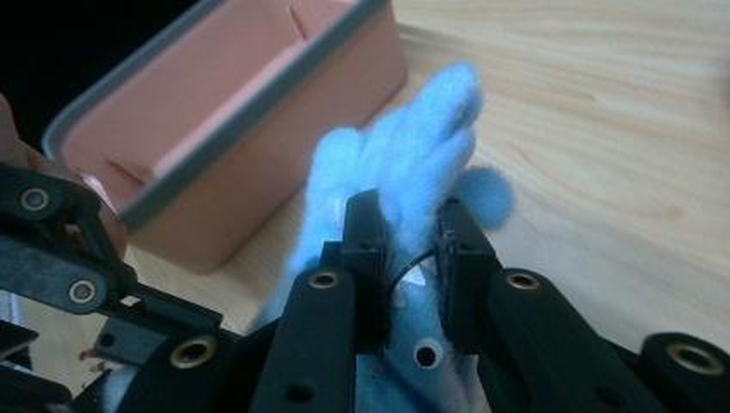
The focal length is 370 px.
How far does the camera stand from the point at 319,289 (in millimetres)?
67

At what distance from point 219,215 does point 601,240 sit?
9.01 inches

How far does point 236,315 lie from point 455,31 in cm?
29.6

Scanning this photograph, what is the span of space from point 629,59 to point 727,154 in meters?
0.092

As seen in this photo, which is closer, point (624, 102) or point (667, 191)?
point (667, 191)

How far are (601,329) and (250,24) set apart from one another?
15.58 inches

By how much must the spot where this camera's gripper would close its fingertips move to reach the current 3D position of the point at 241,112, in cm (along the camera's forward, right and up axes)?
(10.9, -8.1, 6.4)

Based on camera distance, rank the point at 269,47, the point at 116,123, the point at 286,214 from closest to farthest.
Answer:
the point at 286,214 → the point at 116,123 → the point at 269,47

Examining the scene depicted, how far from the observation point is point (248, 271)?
26.6 centimetres

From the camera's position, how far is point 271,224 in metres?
0.283

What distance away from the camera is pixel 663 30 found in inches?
10.08

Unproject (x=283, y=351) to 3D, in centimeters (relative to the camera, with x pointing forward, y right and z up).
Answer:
(5.3, -1.1, -2.0)

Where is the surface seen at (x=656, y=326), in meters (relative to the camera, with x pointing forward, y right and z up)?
(0.167, 0.132, -0.054)

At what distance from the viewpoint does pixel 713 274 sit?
0.559 ft

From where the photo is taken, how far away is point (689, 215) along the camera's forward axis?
0.614 ft

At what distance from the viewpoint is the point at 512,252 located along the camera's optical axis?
20.8cm

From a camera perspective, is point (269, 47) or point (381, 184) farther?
point (269, 47)

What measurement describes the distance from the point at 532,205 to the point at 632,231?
0.050 metres

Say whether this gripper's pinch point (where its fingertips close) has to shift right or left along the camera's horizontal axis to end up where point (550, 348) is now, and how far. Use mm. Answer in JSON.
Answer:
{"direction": "right", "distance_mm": 17}

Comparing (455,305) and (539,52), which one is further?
(539,52)

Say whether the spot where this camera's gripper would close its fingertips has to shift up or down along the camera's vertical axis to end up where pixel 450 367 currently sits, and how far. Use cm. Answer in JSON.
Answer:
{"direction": "down", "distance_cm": 2.5}

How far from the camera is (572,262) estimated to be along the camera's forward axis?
194mm

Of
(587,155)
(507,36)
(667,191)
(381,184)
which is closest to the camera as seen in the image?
(381,184)

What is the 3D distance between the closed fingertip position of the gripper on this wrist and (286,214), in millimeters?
183

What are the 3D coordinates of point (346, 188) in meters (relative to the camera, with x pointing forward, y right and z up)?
(0.099, -0.004, 0.005)

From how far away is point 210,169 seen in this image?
227 mm

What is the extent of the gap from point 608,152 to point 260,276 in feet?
0.771
